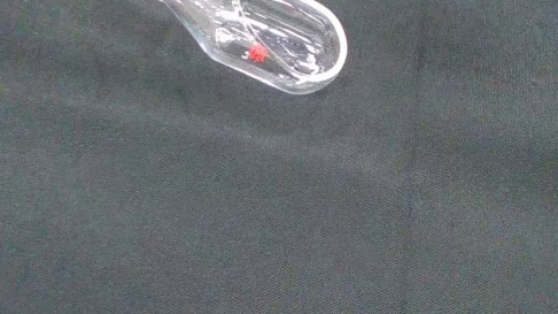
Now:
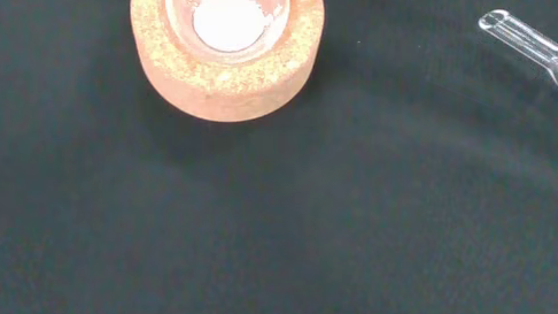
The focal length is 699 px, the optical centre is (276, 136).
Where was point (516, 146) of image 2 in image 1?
[142, 94]
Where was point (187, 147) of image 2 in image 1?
out of view
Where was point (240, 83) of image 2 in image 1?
out of view
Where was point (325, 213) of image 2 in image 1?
out of view
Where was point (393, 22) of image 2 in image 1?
out of view
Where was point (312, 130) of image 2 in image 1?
out of view
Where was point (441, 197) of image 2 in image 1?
[50, 164]
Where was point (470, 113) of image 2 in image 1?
[87, 65]
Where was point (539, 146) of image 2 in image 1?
[169, 90]
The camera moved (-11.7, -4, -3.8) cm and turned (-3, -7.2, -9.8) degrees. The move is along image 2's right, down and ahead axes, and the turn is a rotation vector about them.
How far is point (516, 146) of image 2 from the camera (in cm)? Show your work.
Same point in image 1: (142, 94)
Lens distortion: small
Corrected for the turn = (142, 94) rotated by (3, 7.2, 9.8) degrees = (243, 44)
Shift in x = 243 - 516 = -273 px
Pixels from centre = 243 - 276 = -33 px
Depth = (focal length * move right - pixels from centre * move ahead) / shift = (699 * (-11.7) - (-33) * (-3.8)) / (-273) = (-8178.3 - 125.4) / (-273) = -8303.7 / (-273) = 30.4 cm
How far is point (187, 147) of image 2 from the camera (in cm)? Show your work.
Same point in image 1: out of view, so can't triangulate
Depth ~ 29.4 cm
